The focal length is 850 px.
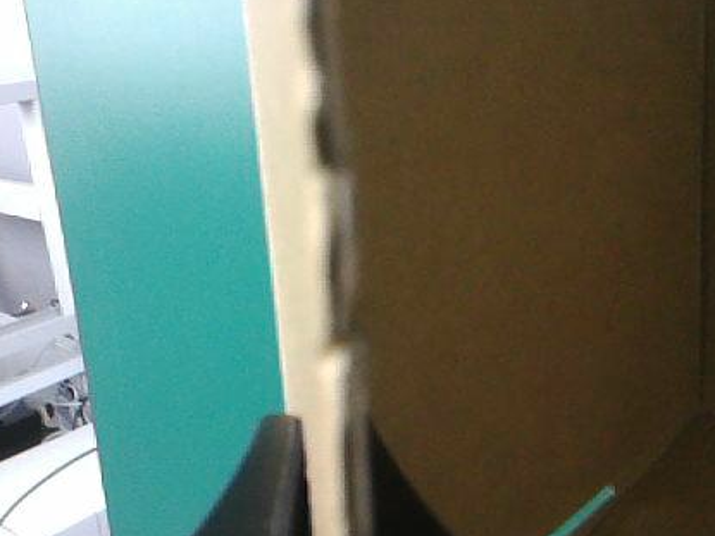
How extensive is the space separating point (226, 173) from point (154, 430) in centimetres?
20.4

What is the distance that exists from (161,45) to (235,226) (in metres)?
0.111

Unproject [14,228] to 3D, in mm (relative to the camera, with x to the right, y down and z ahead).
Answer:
(-1054, -122, 2576)

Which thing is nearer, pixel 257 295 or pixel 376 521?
pixel 376 521

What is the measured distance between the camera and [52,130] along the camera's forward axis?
1.889 feet

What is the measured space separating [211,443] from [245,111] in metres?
0.207

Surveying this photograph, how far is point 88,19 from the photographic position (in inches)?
20.27

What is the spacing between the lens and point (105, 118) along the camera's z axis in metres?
0.523

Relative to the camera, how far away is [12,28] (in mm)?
2245

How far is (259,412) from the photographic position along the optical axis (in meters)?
0.473

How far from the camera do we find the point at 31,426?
223.6cm

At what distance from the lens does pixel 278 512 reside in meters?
0.089

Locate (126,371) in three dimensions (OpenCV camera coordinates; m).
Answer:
(-0.156, 0.070, 0.571)

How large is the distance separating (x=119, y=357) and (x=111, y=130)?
0.510 ft

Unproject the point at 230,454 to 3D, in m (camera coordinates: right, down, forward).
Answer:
(-0.075, 0.110, 0.500)

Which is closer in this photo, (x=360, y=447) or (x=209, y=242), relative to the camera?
(x=360, y=447)

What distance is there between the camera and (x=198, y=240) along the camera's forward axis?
479mm

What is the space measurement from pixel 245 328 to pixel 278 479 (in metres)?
0.375

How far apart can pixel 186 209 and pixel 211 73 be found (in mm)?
82

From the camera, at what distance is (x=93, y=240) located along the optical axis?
1.856 ft

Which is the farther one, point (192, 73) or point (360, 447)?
point (192, 73)
